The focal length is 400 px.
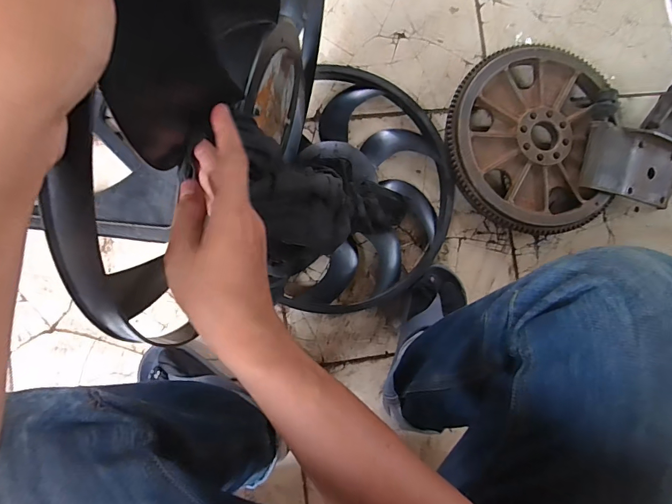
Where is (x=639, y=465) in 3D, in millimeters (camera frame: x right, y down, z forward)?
(188, 132, 242)

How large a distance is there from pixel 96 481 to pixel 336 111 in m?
0.58

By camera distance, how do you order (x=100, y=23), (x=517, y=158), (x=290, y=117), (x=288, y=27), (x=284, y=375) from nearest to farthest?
1. (x=100, y=23)
2. (x=284, y=375)
3. (x=288, y=27)
4. (x=290, y=117)
5. (x=517, y=158)

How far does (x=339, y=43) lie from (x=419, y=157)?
23.8 cm

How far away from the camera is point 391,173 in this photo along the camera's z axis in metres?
0.68

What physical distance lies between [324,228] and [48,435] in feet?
1.19

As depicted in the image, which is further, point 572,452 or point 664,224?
point 664,224

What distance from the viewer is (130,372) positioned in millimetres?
627

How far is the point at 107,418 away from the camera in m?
0.27

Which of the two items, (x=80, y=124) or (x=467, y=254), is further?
(x=467, y=254)

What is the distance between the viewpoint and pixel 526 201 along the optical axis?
2.137 ft

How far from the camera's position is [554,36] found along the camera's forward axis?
70.9 cm

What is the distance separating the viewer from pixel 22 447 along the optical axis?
0.21m

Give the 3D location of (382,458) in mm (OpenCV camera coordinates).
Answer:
(31, 134, 260)

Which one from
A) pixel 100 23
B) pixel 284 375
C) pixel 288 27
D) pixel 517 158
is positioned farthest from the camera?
pixel 517 158

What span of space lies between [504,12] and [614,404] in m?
0.71

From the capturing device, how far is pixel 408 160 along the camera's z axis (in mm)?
681

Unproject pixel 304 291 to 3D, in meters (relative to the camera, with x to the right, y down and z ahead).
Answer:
(-0.050, 0.064, 0.652)

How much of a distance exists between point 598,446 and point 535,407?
41 millimetres

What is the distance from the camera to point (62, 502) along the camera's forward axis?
0.21 m

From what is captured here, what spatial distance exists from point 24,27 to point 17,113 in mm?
28

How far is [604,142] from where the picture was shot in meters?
0.64

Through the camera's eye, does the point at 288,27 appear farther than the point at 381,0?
No
